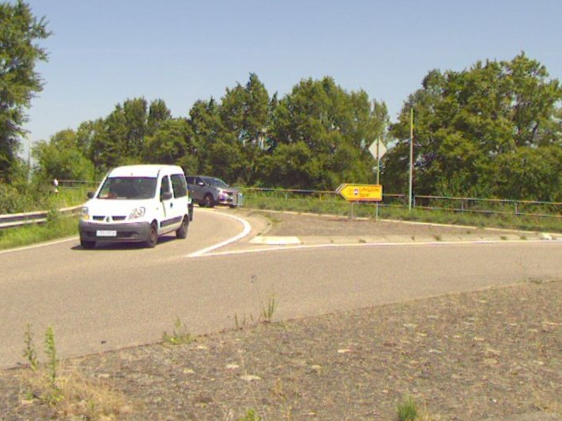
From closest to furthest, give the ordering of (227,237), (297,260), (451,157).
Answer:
(297,260)
(227,237)
(451,157)

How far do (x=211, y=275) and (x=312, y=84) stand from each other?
46.1 meters

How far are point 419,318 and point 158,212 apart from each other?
1093 centimetres

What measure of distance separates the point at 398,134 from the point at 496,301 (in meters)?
40.8

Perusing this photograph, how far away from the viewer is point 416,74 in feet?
165

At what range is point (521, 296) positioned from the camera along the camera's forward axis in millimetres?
9067

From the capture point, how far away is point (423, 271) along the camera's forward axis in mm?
12191

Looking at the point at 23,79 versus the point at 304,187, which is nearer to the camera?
the point at 23,79

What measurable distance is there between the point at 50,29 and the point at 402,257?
2864 cm

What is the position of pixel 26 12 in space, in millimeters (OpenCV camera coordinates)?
(-12240, -9131, 36729)

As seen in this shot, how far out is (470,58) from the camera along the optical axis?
5123 cm

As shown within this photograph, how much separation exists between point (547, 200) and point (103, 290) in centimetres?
3530

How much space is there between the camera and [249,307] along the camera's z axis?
849cm

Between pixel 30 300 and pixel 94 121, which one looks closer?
pixel 30 300

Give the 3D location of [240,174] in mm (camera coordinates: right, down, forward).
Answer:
(-3246, -2674, 61584)

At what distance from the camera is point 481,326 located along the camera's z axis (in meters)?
7.33

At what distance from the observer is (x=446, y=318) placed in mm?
7670

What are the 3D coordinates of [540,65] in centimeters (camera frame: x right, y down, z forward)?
(1417, -777, 4590)

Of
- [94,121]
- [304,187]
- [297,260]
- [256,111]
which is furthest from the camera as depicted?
[94,121]

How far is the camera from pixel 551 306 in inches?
339

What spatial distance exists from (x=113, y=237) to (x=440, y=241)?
294 inches

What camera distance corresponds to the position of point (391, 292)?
32.2 ft

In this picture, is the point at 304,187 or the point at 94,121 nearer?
the point at 304,187
